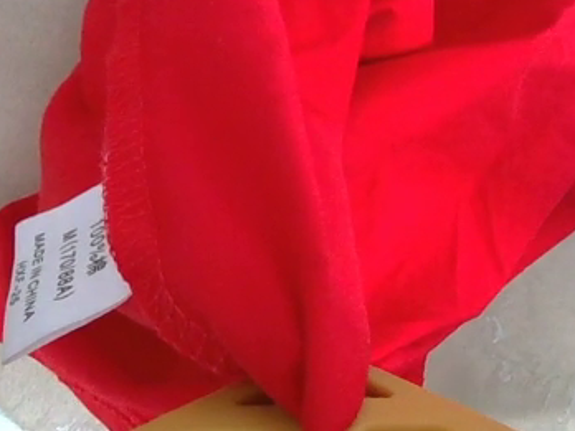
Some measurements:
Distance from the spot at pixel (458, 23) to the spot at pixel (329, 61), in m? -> 0.099 m
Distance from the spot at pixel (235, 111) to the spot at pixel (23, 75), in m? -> 0.164 m
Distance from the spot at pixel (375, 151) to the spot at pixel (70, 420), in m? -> 0.143 m
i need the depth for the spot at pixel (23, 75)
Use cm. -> 22.5 cm
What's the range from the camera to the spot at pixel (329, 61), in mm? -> 187 mm
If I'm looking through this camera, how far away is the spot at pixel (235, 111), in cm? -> 9.0 cm
